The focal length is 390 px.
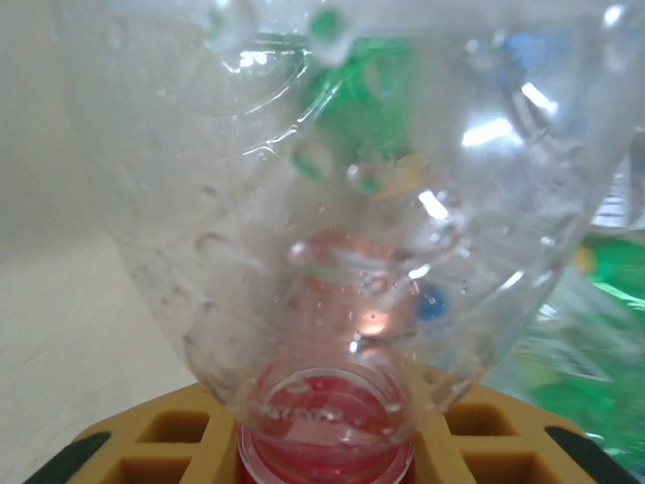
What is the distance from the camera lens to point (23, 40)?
18.2cm

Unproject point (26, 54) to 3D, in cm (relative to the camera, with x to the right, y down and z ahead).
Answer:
(-13.7, -8.6, 18.2)

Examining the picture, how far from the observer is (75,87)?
0.635 feet

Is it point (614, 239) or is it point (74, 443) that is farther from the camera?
point (614, 239)

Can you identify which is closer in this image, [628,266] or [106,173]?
[106,173]

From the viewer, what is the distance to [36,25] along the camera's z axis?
0.604 feet

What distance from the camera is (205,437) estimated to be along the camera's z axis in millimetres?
62

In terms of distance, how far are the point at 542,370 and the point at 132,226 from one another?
26.1 cm

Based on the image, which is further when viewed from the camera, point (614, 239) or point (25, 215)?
point (614, 239)

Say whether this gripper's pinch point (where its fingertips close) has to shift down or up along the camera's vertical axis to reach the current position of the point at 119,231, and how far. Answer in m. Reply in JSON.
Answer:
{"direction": "up", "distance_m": 0.038}

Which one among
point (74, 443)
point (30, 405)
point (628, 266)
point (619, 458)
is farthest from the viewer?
point (628, 266)

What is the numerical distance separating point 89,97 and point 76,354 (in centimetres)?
12.6

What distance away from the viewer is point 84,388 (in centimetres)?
18.2

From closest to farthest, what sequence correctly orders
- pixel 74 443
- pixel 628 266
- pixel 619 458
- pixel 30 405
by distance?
pixel 74 443 < pixel 30 405 < pixel 619 458 < pixel 628 266

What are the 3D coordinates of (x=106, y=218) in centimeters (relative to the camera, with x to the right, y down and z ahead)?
(-10.4, -1.0, 19.1)

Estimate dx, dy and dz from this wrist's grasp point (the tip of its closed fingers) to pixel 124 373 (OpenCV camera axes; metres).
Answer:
(-0.094, 0.030, 0.094)

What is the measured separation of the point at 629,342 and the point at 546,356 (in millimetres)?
53

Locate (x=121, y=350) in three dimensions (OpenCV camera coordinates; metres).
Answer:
(-0.095, 0.053, 0.188)

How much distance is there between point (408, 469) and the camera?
0.216ft

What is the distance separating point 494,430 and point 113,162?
20.0cm

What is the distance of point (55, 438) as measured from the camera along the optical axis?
0.580ft

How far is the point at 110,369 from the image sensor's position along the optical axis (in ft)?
0.61

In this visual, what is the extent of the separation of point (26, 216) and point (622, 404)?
0.34 m

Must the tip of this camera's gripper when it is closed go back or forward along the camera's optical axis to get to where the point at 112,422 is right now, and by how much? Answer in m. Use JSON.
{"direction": "back", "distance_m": 0.027}

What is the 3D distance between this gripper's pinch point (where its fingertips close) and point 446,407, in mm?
32

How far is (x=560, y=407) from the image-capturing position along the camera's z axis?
0.761ft

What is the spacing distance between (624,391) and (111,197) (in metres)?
0.32
